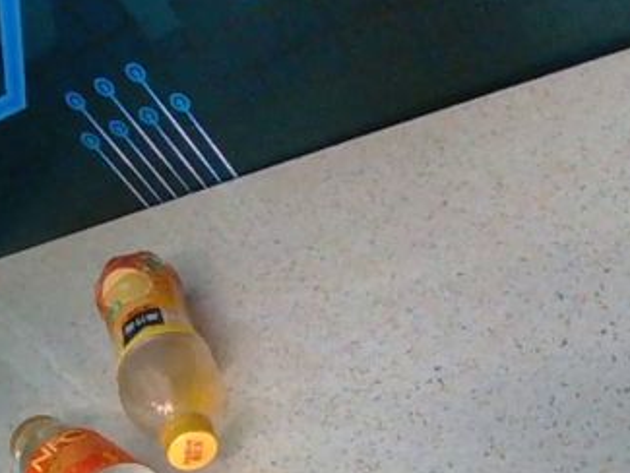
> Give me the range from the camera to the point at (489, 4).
approximately 54.3cm
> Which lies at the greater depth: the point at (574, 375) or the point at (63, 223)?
the point at (63, 223)
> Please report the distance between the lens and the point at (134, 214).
approximately 76.9cm
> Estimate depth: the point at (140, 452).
approximately 50.3cm
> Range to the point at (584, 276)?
approximately 40.8cm
